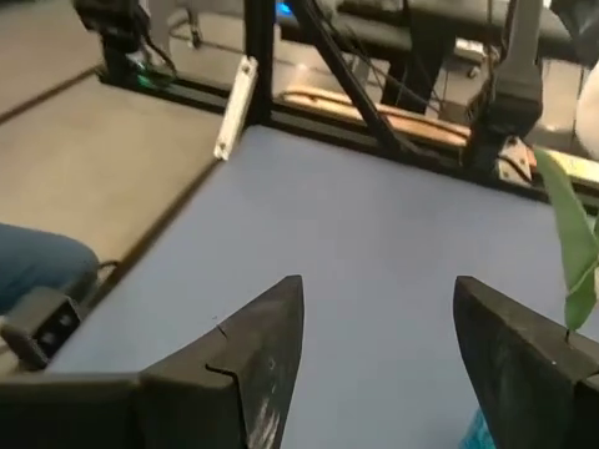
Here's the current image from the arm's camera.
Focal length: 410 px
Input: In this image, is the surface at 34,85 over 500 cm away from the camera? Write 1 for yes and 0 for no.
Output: 0
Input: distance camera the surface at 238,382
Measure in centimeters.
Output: 6.4 cm
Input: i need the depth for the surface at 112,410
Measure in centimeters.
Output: 3.7 cm
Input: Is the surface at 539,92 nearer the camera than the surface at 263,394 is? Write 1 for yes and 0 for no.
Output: 0
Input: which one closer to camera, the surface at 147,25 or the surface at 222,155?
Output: the surface at 222,155
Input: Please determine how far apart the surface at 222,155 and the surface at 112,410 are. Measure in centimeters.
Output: 57.2 cm
